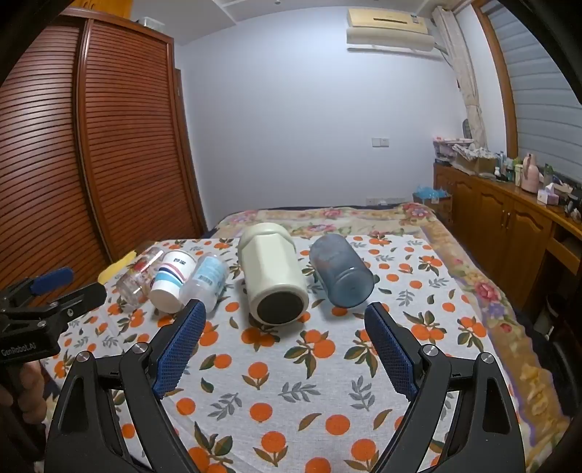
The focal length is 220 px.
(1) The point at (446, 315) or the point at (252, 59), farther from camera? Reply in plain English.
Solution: The point at (252, 59) is more distant.
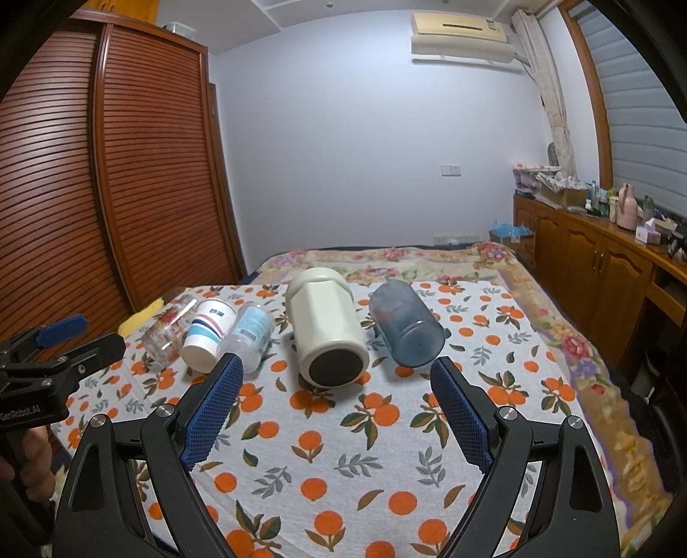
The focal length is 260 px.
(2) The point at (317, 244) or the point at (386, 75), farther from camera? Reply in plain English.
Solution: The point at (317, 244) is more distant.
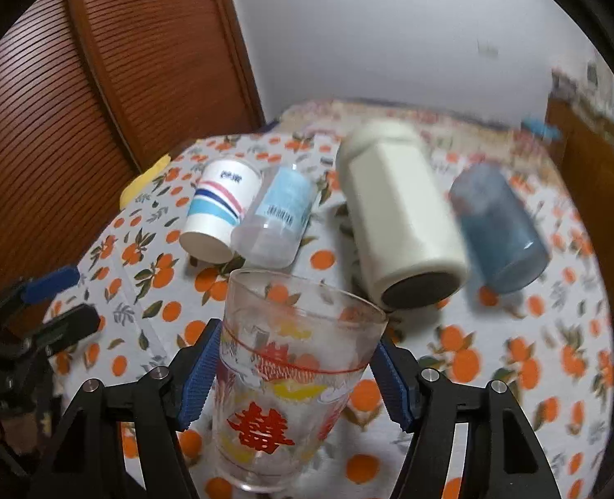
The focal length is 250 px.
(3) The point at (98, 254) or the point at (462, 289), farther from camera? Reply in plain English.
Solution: The point at (98, 254) is more distant.
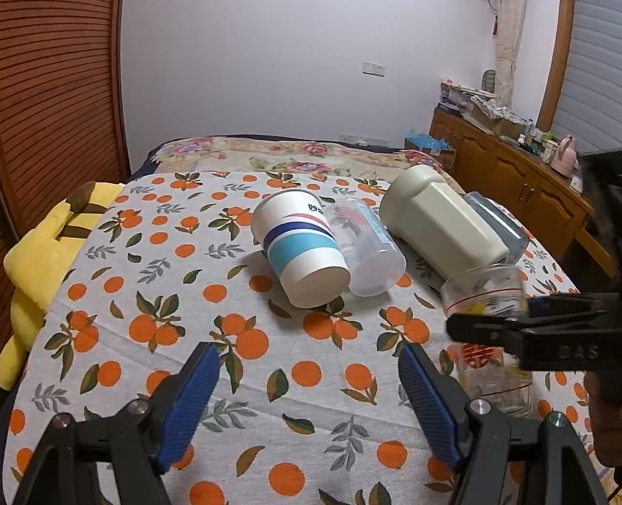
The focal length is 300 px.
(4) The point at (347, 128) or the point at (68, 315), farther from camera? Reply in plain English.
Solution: The point at (347, 128) is more distant.
